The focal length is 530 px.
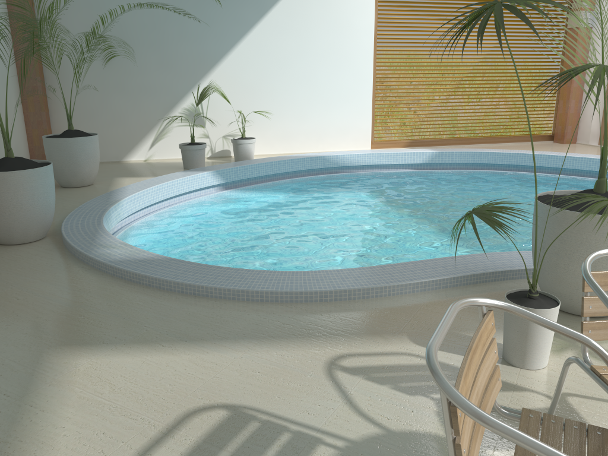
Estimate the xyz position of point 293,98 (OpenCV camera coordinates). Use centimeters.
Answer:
(-18, -226, 915)

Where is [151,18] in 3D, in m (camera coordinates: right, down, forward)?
(-2.38, -3.27, 8.23)

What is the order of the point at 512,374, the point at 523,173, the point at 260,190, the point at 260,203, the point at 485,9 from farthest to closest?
1. the point at 523,173
2. the point at 260,190
3. the point at 260,203
4. the point at 512,374
5. the point at 485,9

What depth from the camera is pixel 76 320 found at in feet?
10.0

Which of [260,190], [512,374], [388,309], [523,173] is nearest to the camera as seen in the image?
[512,374]

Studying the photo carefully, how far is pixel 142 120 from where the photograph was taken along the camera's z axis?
860 cm

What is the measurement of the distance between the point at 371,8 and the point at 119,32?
4.22m

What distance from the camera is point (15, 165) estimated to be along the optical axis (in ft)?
14.2

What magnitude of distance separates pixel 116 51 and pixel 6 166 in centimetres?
455

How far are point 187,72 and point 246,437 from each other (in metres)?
7.52

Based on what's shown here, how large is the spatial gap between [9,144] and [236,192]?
11.5ft

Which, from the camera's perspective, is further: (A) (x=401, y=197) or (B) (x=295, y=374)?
(A) (x=401, y=197)

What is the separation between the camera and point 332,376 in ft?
8.14

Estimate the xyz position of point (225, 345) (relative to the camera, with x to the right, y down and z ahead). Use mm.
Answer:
(-413, 619, 2765)

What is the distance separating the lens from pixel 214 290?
11.0ft

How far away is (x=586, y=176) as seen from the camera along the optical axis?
27.9 ft

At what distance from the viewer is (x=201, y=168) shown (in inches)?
299

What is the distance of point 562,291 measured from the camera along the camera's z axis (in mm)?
3024

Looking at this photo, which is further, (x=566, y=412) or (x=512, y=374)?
(x=512, y=374)

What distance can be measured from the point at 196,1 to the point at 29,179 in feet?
17.0

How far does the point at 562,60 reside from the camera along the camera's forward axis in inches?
417

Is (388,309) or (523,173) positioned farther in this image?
(523,173)

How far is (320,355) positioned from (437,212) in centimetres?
412
